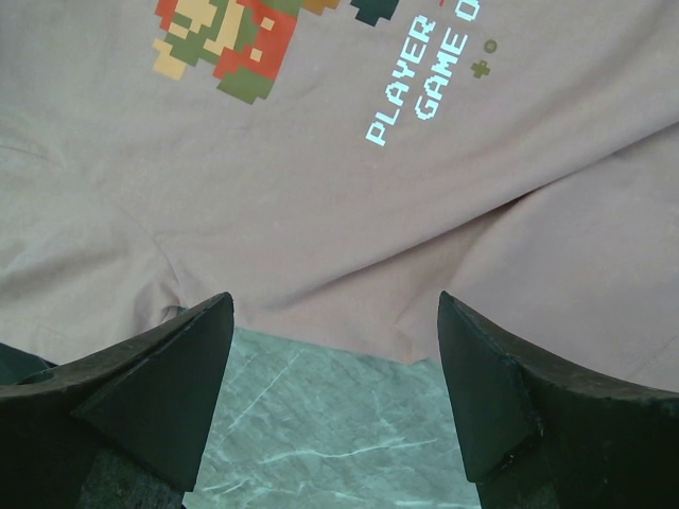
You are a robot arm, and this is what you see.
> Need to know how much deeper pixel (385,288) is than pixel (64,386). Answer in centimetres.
Roughly 20.3 cm.
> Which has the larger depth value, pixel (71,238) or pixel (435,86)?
Pixel (71,238).
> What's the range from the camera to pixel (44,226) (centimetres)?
Roughly 31.9 cm.
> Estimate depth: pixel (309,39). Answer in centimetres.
Roughly 26.2 cm.
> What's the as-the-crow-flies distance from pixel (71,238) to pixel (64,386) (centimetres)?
Roughly 29.7 cm.
